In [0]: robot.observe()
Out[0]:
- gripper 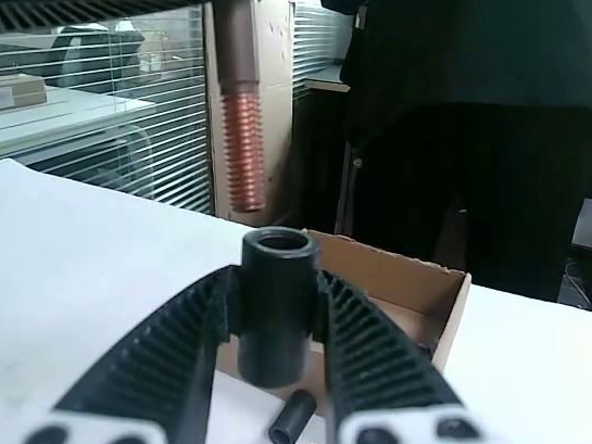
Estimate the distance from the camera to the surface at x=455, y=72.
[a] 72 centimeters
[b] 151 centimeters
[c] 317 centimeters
a
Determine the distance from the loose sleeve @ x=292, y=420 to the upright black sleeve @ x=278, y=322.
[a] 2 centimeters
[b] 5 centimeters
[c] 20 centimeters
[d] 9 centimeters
c
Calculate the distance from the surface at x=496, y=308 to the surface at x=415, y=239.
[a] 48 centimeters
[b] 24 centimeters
a
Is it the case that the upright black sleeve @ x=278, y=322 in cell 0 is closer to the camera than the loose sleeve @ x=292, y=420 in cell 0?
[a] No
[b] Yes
b
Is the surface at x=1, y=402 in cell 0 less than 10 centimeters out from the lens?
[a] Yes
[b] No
b
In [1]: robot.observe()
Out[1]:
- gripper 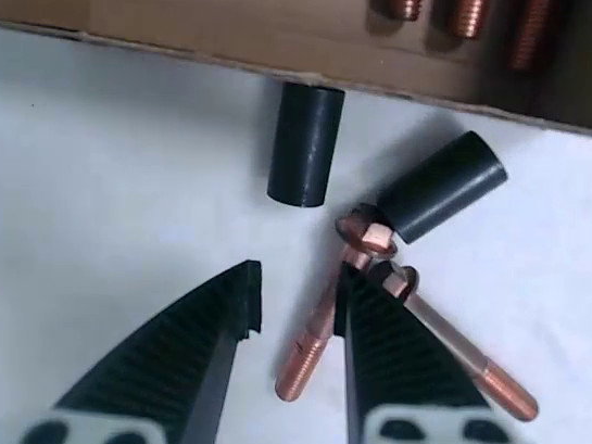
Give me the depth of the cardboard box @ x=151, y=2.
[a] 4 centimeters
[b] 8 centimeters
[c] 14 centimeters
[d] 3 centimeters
c
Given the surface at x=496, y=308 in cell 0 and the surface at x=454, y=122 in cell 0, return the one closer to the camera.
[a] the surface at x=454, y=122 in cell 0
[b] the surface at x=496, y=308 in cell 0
b
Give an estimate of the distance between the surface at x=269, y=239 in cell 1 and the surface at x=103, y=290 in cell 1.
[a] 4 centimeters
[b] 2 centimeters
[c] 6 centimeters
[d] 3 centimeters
c
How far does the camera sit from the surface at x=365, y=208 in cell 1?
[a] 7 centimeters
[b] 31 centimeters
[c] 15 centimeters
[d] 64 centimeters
c
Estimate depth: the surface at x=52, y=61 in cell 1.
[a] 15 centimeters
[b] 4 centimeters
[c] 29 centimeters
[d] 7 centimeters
a
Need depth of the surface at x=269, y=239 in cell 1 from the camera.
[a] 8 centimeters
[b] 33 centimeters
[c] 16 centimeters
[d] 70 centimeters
c
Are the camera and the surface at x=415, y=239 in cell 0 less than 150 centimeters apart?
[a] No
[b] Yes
b
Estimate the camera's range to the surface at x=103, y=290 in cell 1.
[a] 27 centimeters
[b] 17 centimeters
b
